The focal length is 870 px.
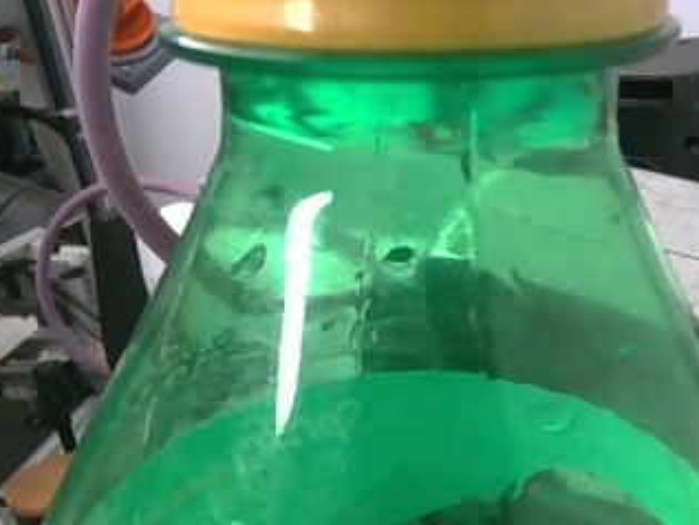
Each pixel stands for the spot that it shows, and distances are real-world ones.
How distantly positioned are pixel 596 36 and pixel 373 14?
0.015m

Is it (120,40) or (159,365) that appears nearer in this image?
(159,365)

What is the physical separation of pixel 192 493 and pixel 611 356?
0.101ft

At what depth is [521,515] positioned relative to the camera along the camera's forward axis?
0.185ft

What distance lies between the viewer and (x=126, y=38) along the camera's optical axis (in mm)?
738

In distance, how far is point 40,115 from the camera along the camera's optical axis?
2.420ft

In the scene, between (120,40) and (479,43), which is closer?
(479,43)

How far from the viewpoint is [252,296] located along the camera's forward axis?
63 millimetres

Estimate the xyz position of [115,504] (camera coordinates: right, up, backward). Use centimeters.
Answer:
(-1.7, -1.8, -6.4)

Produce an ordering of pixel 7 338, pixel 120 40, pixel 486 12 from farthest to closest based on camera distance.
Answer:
pixel 7 338 → pixel 120 40 → pixel 486 12

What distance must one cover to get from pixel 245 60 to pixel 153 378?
0.025 m

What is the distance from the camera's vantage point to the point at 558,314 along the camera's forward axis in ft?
0.196

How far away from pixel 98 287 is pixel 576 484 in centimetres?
39.8

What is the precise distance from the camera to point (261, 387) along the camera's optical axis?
6.1 centimetres

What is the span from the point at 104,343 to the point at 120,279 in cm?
4.2

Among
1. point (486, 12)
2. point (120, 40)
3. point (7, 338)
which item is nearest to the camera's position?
point (486, 12)

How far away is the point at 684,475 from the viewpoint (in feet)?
0.200

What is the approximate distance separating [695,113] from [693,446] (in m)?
0.124

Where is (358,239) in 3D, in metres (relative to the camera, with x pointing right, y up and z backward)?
(0.001, 0.002, -0.061)

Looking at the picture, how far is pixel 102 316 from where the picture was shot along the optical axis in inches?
17.24

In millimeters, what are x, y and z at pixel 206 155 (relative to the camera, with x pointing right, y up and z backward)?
(-121, 90, -762)

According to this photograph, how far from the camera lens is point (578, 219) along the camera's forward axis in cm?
6.2
